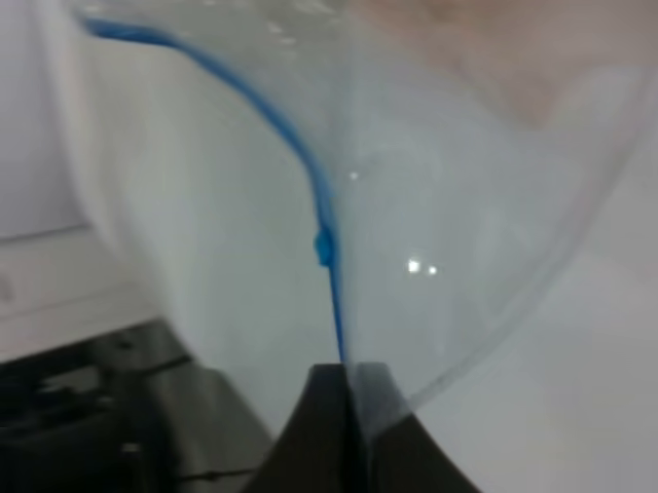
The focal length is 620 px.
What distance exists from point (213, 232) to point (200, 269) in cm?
4.6

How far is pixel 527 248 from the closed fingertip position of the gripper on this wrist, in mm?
93

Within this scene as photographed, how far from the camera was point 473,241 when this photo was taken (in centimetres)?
20.7

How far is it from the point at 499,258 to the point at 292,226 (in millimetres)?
125

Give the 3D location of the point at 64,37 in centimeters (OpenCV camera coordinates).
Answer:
(-23.9, -18.8, 56.7)

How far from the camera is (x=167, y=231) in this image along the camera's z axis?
46.0 centimetres

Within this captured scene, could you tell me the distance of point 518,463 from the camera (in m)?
0.21

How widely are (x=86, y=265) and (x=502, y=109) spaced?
1.22 meters

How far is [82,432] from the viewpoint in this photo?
53.5 cm

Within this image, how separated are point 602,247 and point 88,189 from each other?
563mm

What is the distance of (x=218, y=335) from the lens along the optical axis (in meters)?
0.43

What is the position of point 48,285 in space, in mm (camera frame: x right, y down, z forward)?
(-558, 74, 1250)

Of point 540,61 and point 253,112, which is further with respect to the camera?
point 253,112

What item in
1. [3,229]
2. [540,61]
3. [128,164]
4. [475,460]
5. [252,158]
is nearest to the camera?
[540,61]

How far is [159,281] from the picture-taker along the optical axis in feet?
1.67

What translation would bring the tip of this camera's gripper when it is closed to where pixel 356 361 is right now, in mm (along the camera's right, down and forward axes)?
(9, 22, 167)

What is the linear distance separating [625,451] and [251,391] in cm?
26.7

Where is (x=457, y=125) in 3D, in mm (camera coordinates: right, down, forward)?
(40, -39, 200)

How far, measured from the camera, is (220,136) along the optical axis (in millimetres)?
344

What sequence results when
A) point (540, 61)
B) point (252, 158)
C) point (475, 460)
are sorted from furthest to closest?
point (252, 158) → point (475, 460) → point (540, 61)

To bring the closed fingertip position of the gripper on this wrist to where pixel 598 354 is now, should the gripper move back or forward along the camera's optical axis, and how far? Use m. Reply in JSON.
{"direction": "forward", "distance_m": 0.054}

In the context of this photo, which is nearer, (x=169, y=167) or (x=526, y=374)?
(x=526, y=374)

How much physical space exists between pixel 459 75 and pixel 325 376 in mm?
121

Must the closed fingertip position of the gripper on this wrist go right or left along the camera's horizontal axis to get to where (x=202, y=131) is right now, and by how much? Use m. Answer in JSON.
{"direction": "left", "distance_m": 0.077}

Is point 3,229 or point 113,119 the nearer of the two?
point 113,119

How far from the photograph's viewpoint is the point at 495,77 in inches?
7.17

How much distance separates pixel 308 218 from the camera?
28.7 centimetres
